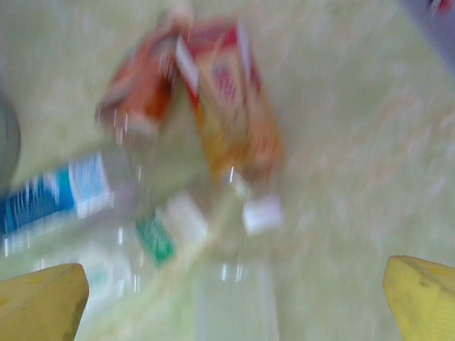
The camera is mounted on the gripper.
### A gripper sweeps horizontally across the image from the right edge to the left edge. Which does it pass first, the orange bottles at x=231, y=103 or the blue-labelled bottle at x=51, y=195?
A: the orange bottles
B: the blue-labelled bottle
A: the orange bottles

### Scanning the photo bottom row first and moving up, which gets encountered earlier, the orange bottles at x=231, y=103 or the blue-labelled bottle at x=51, y=195?
A: the blue-labelled bottle
B: the orange bottles
A: the blue-labelled bottle

### Sweeping the orange bottles at x=231, y=103 closer to the blue-labelled bottle at x=51, y=195: fingers go on which side of the orange bottles at x=231, y=103, left or right, in the camera view?
A: left
B: right
B: right

